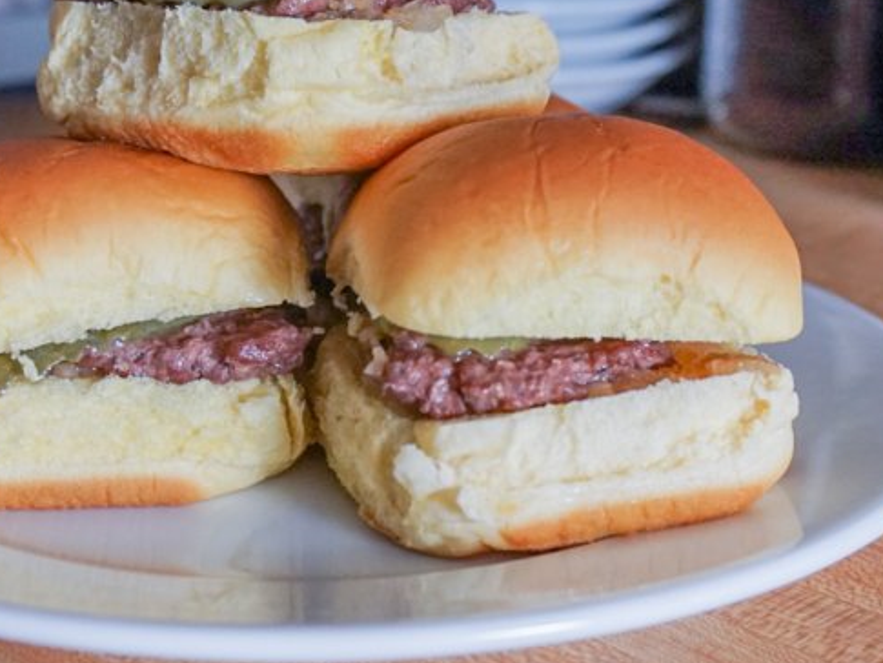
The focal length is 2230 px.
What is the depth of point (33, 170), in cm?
28.6
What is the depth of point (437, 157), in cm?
28.1
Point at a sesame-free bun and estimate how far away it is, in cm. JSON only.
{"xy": [286, 82], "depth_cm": 28.7}
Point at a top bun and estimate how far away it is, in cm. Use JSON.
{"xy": [568, 235], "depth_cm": 26.7}
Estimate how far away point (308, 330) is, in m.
0.29
